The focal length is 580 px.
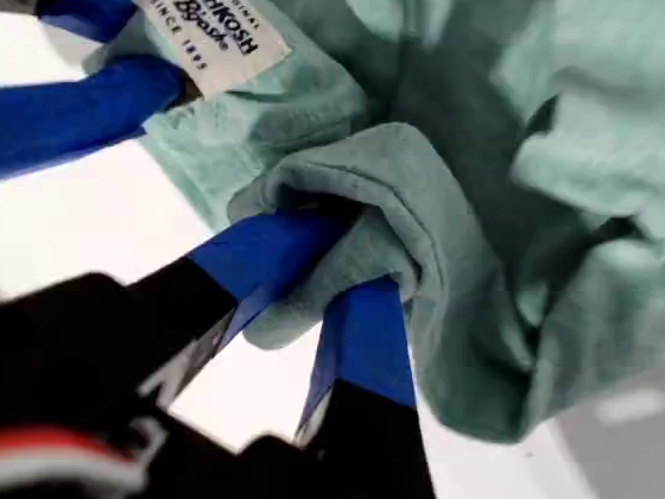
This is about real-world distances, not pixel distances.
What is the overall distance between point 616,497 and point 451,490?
6.2cm

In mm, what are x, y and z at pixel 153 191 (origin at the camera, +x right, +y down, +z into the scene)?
(-77, -25, 252)

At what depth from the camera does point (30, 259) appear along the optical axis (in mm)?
343

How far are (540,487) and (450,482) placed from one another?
0.036m

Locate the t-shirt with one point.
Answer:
(536,206)

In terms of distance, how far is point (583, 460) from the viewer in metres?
0.182

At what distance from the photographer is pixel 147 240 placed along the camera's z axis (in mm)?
269

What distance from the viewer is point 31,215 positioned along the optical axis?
322 mm

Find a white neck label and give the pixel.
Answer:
(213,27)

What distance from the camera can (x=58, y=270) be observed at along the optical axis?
1.080 ft

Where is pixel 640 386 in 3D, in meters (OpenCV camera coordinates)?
(0.086, 0.038, 0.163)

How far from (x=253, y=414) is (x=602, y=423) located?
16.2cm

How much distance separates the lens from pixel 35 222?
32.3 cm

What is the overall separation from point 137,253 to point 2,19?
11.9cm

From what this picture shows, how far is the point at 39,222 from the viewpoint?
1.050 ft

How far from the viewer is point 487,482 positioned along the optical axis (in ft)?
0.689
